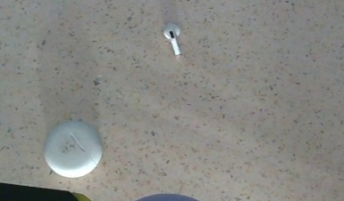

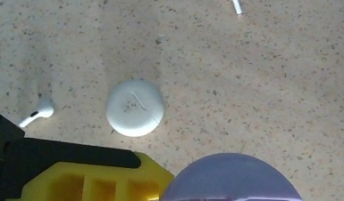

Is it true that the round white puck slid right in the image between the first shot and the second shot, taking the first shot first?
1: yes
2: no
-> 1
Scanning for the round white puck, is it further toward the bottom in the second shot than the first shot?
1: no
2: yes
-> 1
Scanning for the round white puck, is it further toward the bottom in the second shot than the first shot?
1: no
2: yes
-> 1
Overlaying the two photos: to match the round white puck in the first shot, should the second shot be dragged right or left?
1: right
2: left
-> 2
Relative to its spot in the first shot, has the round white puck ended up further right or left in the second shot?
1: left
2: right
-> 2
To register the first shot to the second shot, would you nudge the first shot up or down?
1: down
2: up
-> 2
